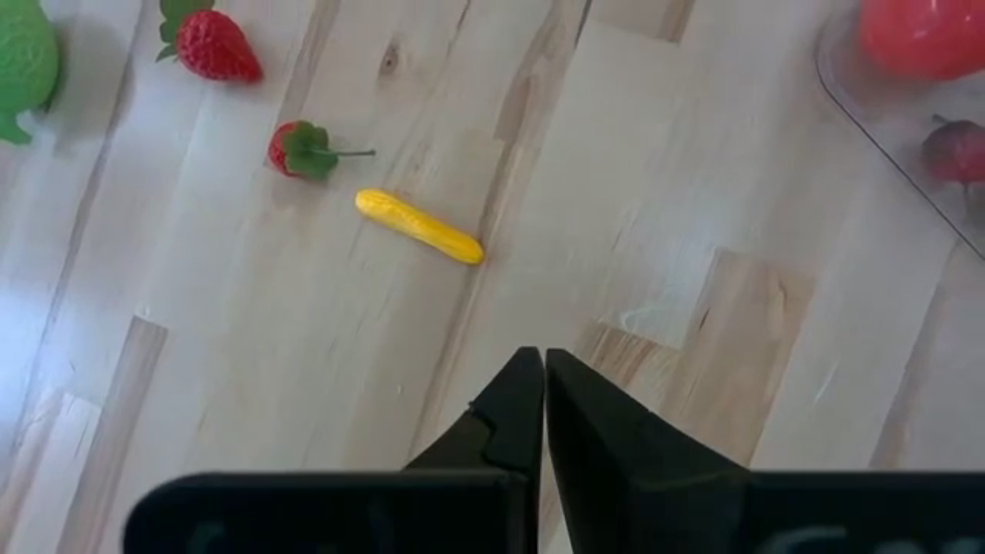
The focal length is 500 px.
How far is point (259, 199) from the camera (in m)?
0.251
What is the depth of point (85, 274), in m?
0.266
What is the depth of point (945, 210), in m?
0.204
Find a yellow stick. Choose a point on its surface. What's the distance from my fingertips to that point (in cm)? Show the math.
Where the fingertips would meet: pixel (542, 369), depth: about 11.0 cm
Yellow stick: pixel (380, 206), depth: about 23.2 cm
Ahead = object depth - fingertip depth = 23.2 - 11.0 = 12.2 cm
Right of the fingertips: about -6.4 cm
Down from the fingertips: about -5.4 cm
Straight-line distance = sqrt(ahead^2 + right^2 + down^2) = sqrt(12.2^2 + (-6.4)^2 + (-5.4)^2) = 14.8 cm
